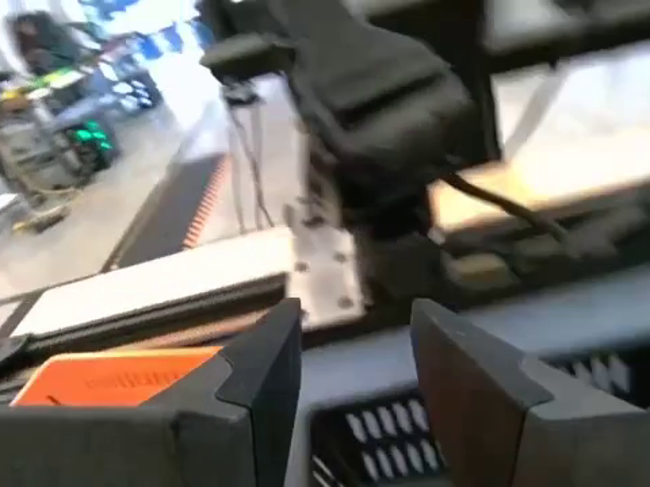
How much more forward travel do the fingers need to be level with the black basket seen at x=374, y=448? Report lengths in mm. Just the number.
Answer: 68
Exercise: find the lateral displacement from the fingertips to the black basket seen at x=374, y=448. Report lengths in mm. Just the number. Use signs: + is right.
Answer: +19
Report the black basket seen at x=374, y=448's offset above or below the gripper's aim line in the gripper's frame. Report lengths in mm. Just the number. Count down as positive.
Answer: +107
